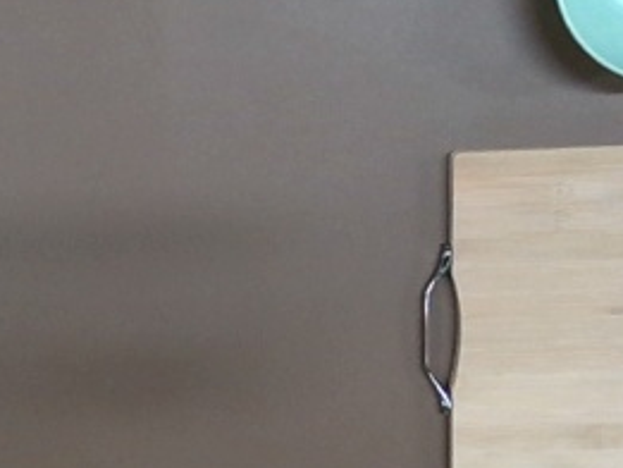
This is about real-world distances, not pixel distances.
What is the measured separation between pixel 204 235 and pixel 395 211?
128 mm

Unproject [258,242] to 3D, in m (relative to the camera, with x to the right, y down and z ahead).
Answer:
(-0.036, 0.006, 0.621)

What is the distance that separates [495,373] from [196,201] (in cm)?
23.0

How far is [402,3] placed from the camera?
1.962 feet

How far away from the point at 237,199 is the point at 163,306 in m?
0.09

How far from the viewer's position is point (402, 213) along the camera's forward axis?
2.028 ft

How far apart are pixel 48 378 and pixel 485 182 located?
0.33 m

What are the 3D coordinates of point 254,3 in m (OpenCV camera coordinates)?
(-0.038, -0.147, 0.597)

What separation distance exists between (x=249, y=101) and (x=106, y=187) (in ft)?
0.37

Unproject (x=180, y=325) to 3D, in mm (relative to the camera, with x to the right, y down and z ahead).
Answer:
(-91, 63, 629)

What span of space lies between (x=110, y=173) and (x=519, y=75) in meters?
0.27

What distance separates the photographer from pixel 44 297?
0.63 metres

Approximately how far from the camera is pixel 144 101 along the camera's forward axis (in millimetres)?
606

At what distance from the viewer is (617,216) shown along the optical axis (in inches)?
24.02

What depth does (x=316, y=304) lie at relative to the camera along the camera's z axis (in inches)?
24.70

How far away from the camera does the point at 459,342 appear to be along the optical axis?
625mm

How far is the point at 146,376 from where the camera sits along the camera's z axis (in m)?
0.64

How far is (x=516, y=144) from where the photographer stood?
24.10 inches
